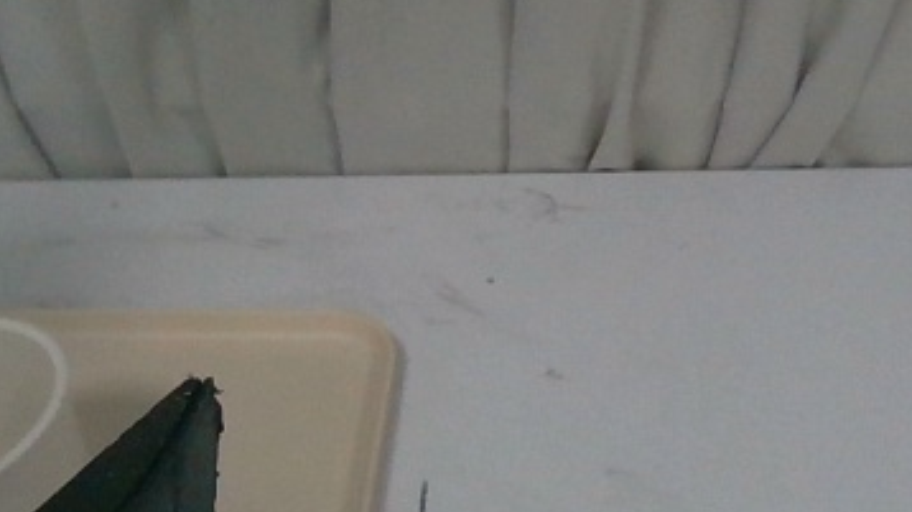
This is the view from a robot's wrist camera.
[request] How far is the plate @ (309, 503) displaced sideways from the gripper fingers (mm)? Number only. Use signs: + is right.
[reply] -93
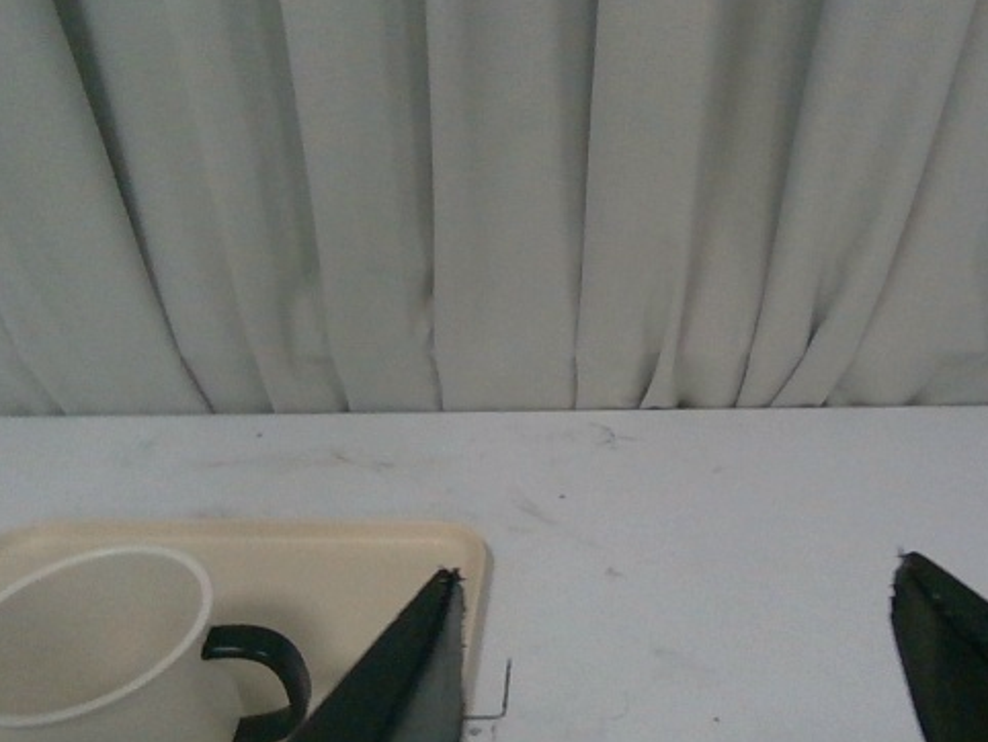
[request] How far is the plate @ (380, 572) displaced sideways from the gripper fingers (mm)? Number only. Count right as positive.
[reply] -124
